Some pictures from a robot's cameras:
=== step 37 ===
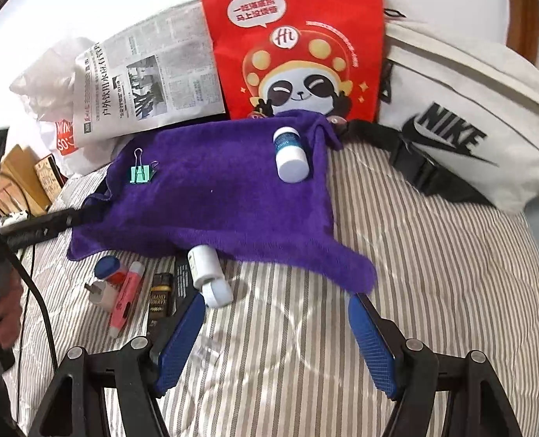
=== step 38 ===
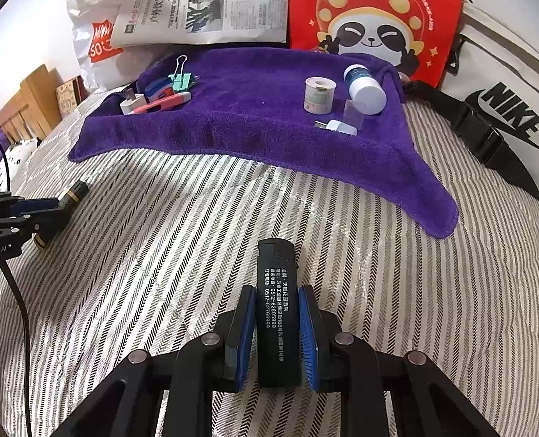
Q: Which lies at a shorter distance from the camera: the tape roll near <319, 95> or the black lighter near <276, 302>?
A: the black lighter
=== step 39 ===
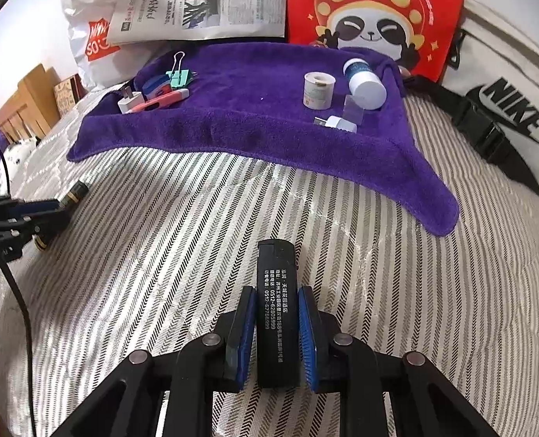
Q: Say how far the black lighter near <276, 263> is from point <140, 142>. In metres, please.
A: about 0.180 m
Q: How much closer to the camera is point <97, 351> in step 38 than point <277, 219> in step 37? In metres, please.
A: 0.148 m
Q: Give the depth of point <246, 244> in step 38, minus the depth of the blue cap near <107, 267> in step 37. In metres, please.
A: -0.066 m
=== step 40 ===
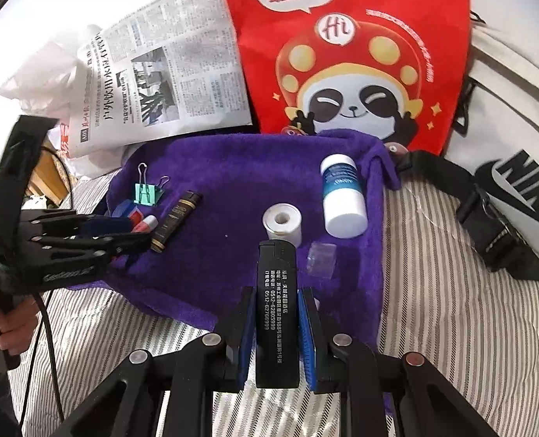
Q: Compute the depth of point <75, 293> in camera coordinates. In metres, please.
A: about 0.228 m
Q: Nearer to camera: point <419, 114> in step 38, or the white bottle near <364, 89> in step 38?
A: the white bottle near <364, 89> in step 38
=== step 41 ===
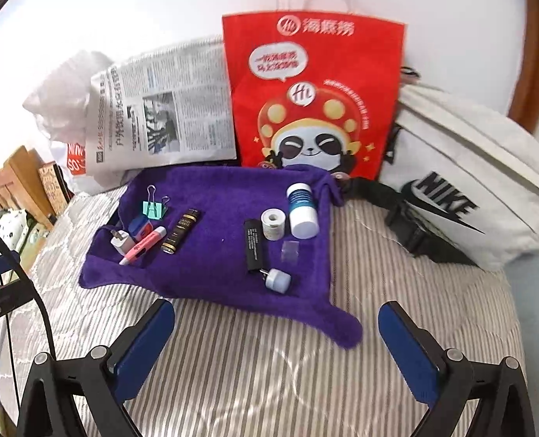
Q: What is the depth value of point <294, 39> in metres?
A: about 0.237 m
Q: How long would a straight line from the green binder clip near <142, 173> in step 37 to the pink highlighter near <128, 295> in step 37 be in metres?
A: about 0.196 m
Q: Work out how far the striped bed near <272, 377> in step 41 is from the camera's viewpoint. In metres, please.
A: about 0.204 m
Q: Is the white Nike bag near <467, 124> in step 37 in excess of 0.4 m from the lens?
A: nope
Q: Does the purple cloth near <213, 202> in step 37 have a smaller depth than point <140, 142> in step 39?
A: nope
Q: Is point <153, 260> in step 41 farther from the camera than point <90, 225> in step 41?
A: nope
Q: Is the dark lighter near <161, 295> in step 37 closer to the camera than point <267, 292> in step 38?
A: nope
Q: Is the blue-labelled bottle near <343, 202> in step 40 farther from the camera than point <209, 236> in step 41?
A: nope
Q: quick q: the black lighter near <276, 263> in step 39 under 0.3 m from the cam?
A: yep
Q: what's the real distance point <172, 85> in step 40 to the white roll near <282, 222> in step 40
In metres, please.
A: about 0.222 m
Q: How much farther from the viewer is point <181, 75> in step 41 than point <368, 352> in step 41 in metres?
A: about 0.083 m
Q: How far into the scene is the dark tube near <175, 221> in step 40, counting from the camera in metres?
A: about 0.240 m
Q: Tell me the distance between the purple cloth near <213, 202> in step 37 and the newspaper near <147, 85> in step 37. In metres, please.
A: about 0.238 m
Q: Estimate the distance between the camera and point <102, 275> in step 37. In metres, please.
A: about 0.208 m
